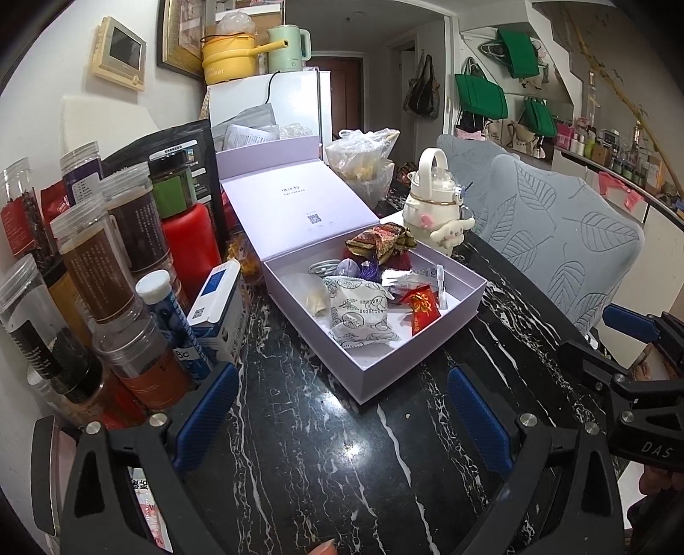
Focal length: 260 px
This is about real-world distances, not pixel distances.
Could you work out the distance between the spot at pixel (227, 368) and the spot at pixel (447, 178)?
Roughly 40.0 cm.
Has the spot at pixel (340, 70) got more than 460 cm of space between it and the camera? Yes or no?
No.
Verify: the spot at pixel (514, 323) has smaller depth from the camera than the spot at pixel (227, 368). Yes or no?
No.
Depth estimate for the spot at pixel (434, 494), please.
Roughly 16.5 cm.
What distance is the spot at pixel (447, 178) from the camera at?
Roughly 36.5 cm.
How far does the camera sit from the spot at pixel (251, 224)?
Roughly 38.4 cm.
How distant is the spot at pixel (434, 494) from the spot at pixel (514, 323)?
Roughly 26.8 cm.
